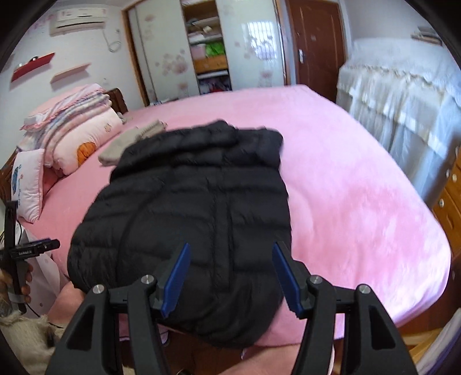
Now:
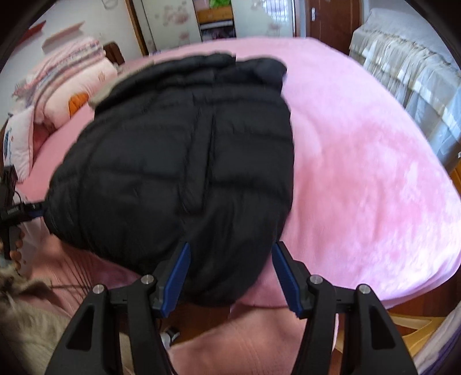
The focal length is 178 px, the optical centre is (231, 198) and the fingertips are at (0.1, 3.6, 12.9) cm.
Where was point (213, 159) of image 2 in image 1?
[233, 249]
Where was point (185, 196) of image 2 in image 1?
[216, 278]
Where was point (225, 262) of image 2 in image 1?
[247, 320]
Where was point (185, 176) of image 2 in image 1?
[214, 263]
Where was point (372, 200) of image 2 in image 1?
[353, 261]
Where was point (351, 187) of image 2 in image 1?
[336, 254]
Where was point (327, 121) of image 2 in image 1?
[318, 194]
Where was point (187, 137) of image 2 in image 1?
[210, 229]
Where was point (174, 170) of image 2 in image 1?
[205, 258]
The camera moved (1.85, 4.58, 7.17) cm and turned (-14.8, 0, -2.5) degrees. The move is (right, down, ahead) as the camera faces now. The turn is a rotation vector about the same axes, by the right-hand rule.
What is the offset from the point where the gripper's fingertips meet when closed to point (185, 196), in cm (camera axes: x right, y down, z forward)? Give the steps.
Match in image 1: (216, 278)
Lens distortion: too large to triangulate
Depth ≈ 14.9 cm
Right of the camera = (x − centre x) × depth ÷ focal length = (185 − 231) × 14.9 ÷ 178 = -3.9 cm
Down from the camera = (y − centre y) × depth ÷ focal length = (196 − 198) × 14.9 ÷ 178 = -0.2 cm
Offset = (right, down, depth) − fingertips = (-3.9, -0.2, 14.9) − (0.1, 3.6, 12.9) = (-4.0, -3.8, 2.0) cm
Is that point where the fingertips would close? no
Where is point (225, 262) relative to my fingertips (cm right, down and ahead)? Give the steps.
Match in image 1: (247, 320)
Lens distortion: too large to triangulate
Depth ≈ 12.9 cm
Right of the camera ≈ -0.4 cm
Down from the camera ≈ 4.9 cm
Offset = (right, down, depth) − fingertips = (-0.4, 4.9, 12.9) − (0.1, 3.6, 12.9) = (-0.5, 1.3, 0.0) cm
Is that point where the fingertips would close? maybe
